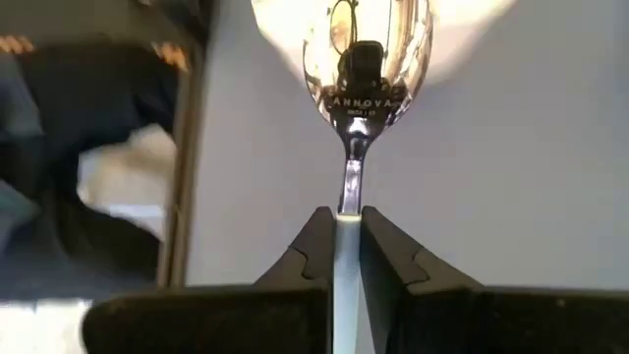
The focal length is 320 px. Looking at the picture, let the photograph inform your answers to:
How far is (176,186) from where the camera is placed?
0.246 meters

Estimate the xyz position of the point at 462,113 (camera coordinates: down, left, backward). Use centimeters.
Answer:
(-4.5, -10.4, -22.2)

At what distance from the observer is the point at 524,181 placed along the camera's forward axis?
20.8 cm

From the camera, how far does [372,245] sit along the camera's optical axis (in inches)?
3.35

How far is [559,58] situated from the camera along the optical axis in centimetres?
21.7

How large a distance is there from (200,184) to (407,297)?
214mm

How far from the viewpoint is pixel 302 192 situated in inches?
9.19

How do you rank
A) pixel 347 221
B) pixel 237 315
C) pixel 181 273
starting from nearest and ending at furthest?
1. pixel 237 315
2. pixel 347 221
3. pixel 181 273

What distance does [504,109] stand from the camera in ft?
0.714

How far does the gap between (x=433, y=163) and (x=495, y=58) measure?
0.288 feet

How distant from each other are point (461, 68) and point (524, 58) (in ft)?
0.138

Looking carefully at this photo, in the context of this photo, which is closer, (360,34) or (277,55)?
(360,34)

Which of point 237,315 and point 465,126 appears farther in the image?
point 465,126

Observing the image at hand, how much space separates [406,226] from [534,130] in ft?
0.349

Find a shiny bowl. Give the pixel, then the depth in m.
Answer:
(370, 49), 0.085 m

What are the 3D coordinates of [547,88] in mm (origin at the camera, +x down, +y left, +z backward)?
(-61, -159, -215)

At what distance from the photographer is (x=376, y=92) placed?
0.088 metres

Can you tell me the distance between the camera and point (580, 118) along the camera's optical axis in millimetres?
208
